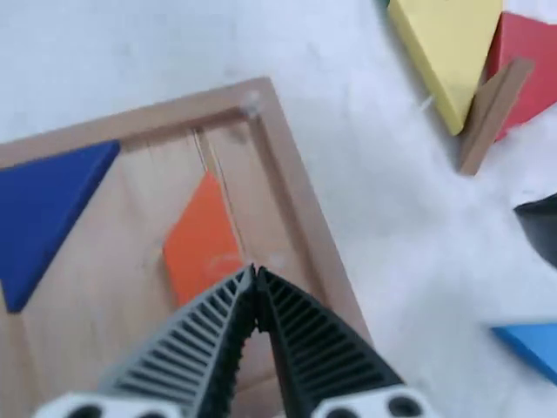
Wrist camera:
how far away is the spot at <51, 360> from the camera in this shot
Use centimetres. Roughly is fine. -> roughly 13 cm
Is the distance from the camera to the spot at <297, 28> smaller than the distance from the camera to the spot at <27, 333>? Reply YES or NO. -> NO
The spot at <423, 352> is how far from the camera, in centimetres? Roughly is fine. -> roughly 14 cm
Tell me how far into the scene the spot at <303, 154> sits, measured from the camera. Use centimetres. Roughly is fine. -> roughly 14 cm
Find the depth of the spot at <312, 397>. Use centimetres. Roughly is fine. -> roughly 8 cm
